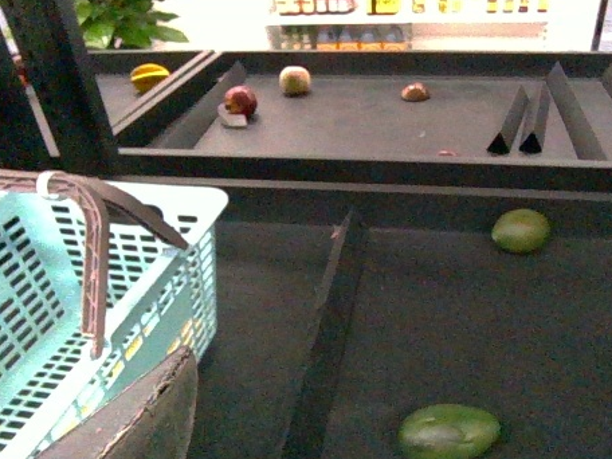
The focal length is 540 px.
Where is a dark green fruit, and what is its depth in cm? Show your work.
Position in the image: (442, 436)
Edges: (399, 436), (498, 436)
Size in the image = 498 - 399 = 99 px
Actual size: about 9.7 cm
Depth = focal length * actual size / size in the image = 540 * 9.7 / 99 = 52.9 cm
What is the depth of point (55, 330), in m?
0.699
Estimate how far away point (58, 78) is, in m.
0.865
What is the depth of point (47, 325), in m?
0.695
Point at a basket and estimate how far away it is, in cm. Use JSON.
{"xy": [24, 380], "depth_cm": 63.2}
